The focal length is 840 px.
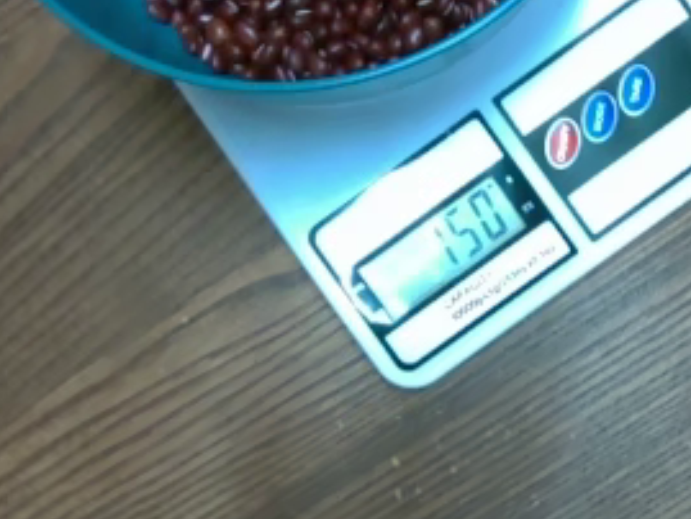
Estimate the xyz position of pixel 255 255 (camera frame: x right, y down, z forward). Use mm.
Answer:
(-30, -1, 294)

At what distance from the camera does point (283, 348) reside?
0.947 feet

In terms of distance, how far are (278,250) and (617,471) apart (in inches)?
5.39

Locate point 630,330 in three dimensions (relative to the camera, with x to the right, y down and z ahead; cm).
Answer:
(9.5, 2.4, 27.1)

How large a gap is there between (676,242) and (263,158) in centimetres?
14.0

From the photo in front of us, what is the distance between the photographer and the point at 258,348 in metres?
0.290

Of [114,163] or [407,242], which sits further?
[114,163]

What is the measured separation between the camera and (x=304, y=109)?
10.77 inches

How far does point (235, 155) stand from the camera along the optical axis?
27.6cm

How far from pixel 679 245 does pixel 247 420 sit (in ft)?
0.517

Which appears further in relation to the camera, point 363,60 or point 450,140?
point 450,140

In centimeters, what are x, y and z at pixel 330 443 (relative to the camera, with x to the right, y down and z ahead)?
(-0.5, 6.3, 28.2)

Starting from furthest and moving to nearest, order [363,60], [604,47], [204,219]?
[204,219] > [604,47] > [363,60]

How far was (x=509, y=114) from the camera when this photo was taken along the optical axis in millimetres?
265

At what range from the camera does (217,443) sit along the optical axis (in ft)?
0.946

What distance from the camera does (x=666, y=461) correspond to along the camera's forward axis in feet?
0.867

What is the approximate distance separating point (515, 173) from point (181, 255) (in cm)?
11.9

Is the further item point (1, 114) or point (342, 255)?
point (1, 114)

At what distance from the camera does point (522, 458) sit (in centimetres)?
27.2

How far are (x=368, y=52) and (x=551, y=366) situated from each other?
118 millimetres

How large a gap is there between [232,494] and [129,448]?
0.040m

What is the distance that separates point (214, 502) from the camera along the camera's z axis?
0.939 ft

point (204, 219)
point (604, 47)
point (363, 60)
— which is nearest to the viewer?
point (363, 60)
